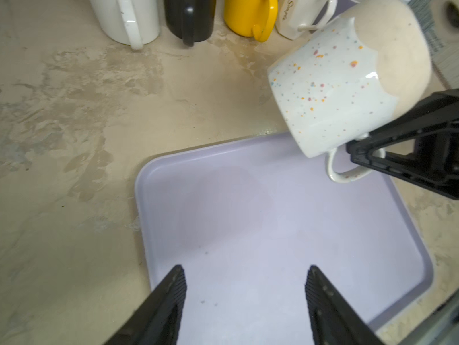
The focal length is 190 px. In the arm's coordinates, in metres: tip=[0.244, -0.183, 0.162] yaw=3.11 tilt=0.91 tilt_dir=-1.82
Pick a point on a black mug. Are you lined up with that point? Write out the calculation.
Black mug: pixel (188, 15)
Spot straight below the gripper: (212, 266)
Offset right in the image ≈ -0.057 m
Offset up in the image ≈ 0.276 m
Image right, in the arm's axes = (cos(yaw), sin(yaw)) = (cos(3.11), sin(3.11)) = (-1.000, 0.032)
Image up, in the arm's axes = (-sin(yaw), cos(yaw)) = (-0.032, -1.000)
Move = offset right × image right + offset up × image up = -0.057 × (-1.000, 0.032) + 0.276 × (-0.032, -1.000) = (0.048, -0.278) m
Goal = tip + move = (0.244, -0.183) + (0.048, -0.278) = (0.292, -0.461) m
Distance to move = √(0.048² + (-0.278)²) = 0.282 m
Lined up (within 0.02 m)? 0.282 ≥ 0.02, so no
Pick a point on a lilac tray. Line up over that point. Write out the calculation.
Lilac tray: pixel (244, 211)
Spot straight below the gripper: (212, 266)
Offset right in the image ≈ 0.038 m
Offset up in the image ≈ 0.060 m
Image right, in the arm's axes = (cos(yaw), sin(yaw)) = (cos(3.11), sin(3.11)) = (-1.000, 0.032)
Image up, in the arm's axes = (-sin(yaw), cos(yaw)) = (-0.032, -1.000)
Move = offset right × image right + offset up × image up = 0.038 × (-1.000, 0.032) + 0.060 × (-0.032, -1.000) = (-0.040, -0.059) m
Goal = tip + move = (0.244, -0.183) + (-0.040, -0.059) = (0.204, -0.242) m
Distance to move = √((-0.040)² + (-0.059)²) = 0.071 m
Already lined up (within 0.02 m)? 0.071 ≥ 0.02, so no
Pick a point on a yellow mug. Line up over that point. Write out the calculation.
Yellow mug: pixel (250, 16)
Spot straight below the gripper: (212, 266)
Offset right in the image ≈ 0.033 m
Offset up in the image ≈ 0.348 m
Image right, in the arm's axes = (cos(yaw), sin(yaw)) = (cos(3.11), sin(3.11)) = (-1.000, 0.032)
Image up, in the arm's axes = (-sin(yaw), cos(yaw)) = (-0.032, -1.000)
Move = offset right × image right + offset up × image up = 0.033 × (-1.000, 0.032) + 0.348 × (-0.032, -1.000) = (-0.044, -0.347) m
Goal = tip + move = (0.244, -0.183) + (-0.044, -0.347) = (0.200, -0.530) m
Distance to move = √((-0.044)² + (-0.347)²) = 0.350 m
Already lined up (within 0.02 m)? 0.350 ≥ 0.02, so no
